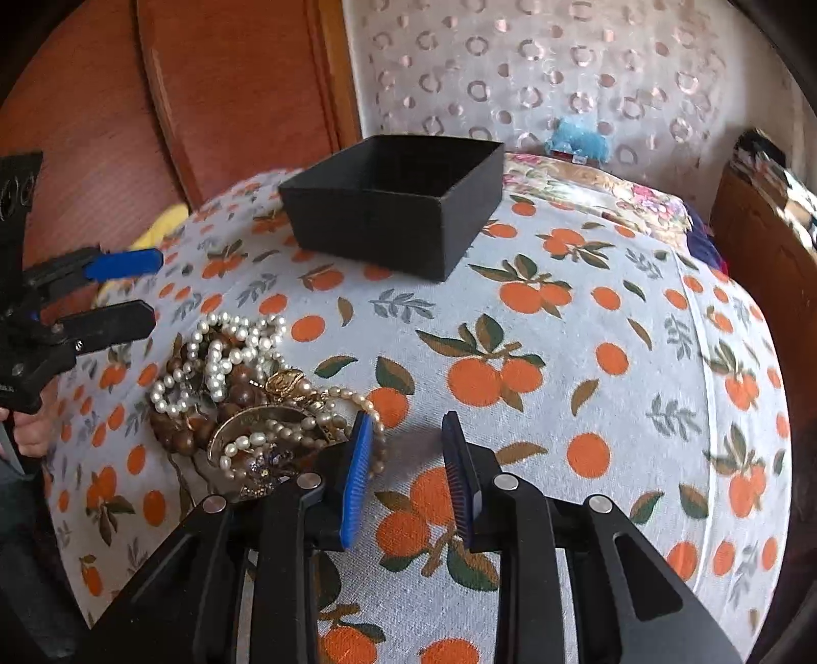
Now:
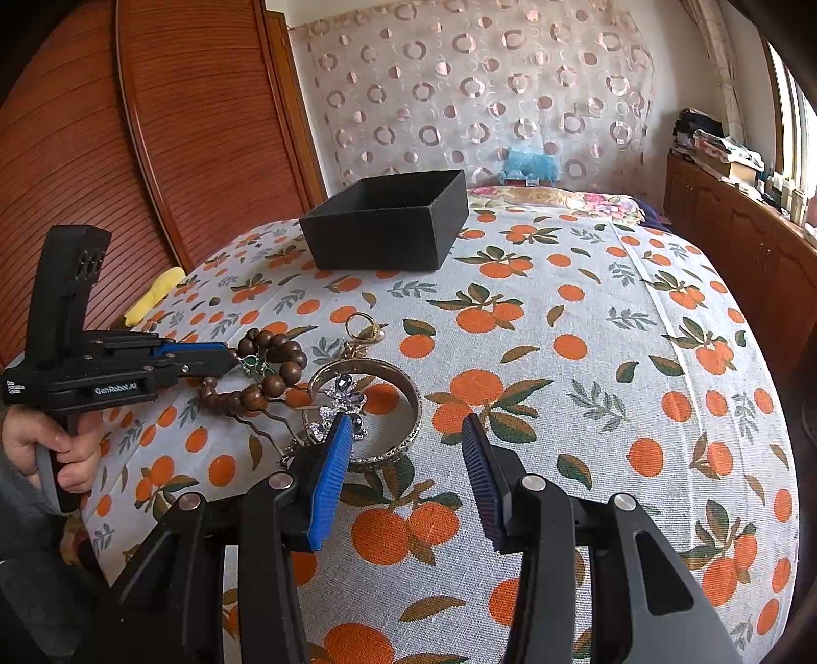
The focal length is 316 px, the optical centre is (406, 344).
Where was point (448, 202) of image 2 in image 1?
[470, 190]
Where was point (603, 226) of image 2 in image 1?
[664, 254]
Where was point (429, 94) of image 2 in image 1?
[483, 49]
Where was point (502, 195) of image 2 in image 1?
[546, 167]
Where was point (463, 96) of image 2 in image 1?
[520, 57]
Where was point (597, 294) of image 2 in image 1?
[643, 367]
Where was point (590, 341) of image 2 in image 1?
[616, 450]
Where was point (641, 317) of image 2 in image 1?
[687, 417]
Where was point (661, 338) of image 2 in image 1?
[701, 456]
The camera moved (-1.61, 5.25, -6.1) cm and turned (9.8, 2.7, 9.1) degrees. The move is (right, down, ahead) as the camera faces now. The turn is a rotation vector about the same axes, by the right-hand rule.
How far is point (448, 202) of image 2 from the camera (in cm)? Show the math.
In image 1: (470, 190)
Lens distortion: too large to triangulate
Estimated depth: about 25.1 cm
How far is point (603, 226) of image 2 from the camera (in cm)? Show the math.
In image 1: (664, 254)
Lens distortion: too large to triangulate
Estimated depth: about 27.3 cm
